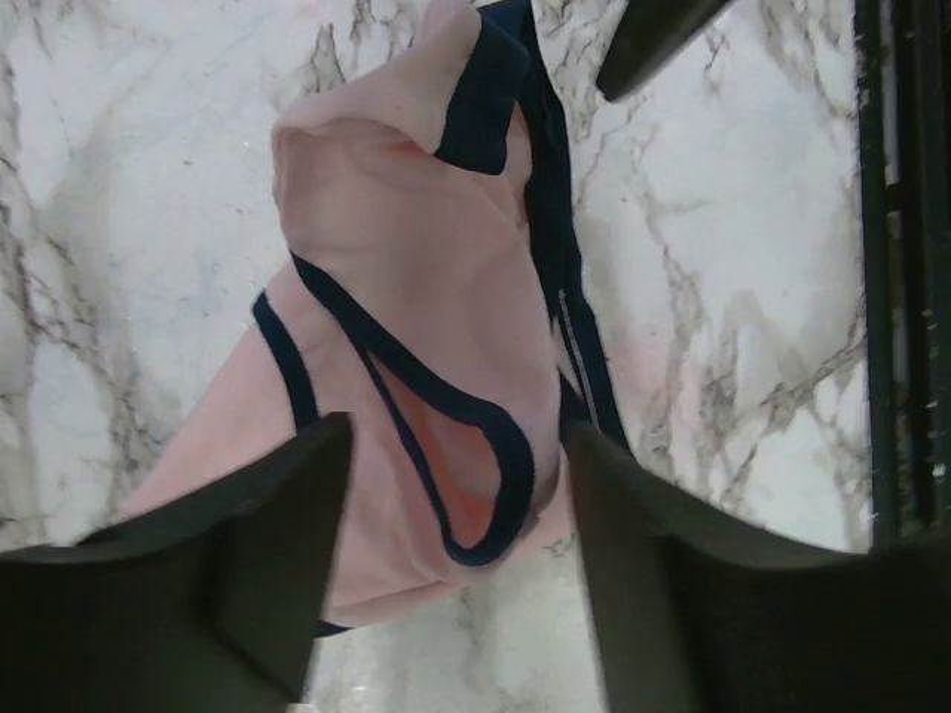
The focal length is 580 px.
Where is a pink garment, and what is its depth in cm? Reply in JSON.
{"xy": [410, 308], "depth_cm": 17.0}
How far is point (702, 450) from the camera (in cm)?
21.7
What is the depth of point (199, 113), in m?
0.20
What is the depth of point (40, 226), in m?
0.19
